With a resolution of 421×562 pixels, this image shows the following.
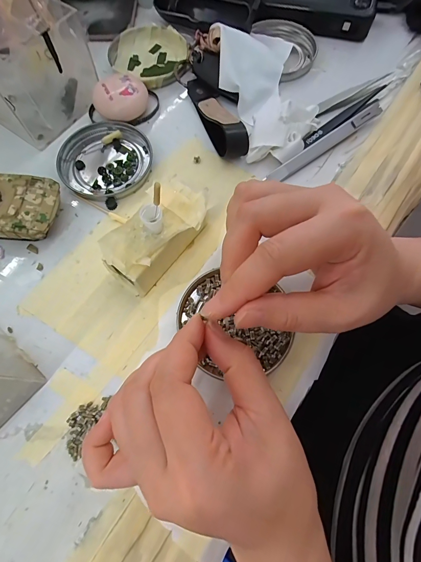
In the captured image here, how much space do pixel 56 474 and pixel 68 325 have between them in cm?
9.3

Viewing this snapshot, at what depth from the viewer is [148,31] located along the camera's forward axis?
32.1 cm

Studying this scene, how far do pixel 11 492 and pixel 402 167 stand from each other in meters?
0.369

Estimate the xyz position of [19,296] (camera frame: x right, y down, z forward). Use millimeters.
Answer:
(-143, 11, 227)

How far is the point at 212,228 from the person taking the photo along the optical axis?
24.4cm

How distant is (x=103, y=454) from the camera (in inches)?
6.07

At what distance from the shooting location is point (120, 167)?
26.3 centimetres

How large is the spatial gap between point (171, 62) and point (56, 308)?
0.269 m

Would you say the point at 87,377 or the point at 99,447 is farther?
the point at 87,377

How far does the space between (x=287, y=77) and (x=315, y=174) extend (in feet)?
0.369

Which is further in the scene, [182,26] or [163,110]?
[182,26]

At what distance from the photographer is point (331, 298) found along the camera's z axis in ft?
0.506

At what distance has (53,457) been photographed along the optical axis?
0.190m

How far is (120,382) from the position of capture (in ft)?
0.675

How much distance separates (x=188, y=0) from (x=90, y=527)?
1.588 feet

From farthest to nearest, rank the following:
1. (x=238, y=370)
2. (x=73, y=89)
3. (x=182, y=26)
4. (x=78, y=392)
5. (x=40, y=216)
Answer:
(x=182, y=26) → (x=73, y=89) → (x=40, y=216) → (x=78, y=392) → (x=238, y=370)

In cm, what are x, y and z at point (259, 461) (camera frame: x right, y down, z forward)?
(2.1, 7.8, 13.2)

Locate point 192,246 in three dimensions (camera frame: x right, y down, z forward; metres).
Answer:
(-0.014, -0.027, 0.240)

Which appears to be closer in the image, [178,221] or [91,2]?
[178,221]

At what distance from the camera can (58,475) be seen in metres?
0.187

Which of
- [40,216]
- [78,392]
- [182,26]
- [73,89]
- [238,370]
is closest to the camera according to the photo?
[238,370]

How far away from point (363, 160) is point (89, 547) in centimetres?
33.6

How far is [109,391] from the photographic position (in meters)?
0.203
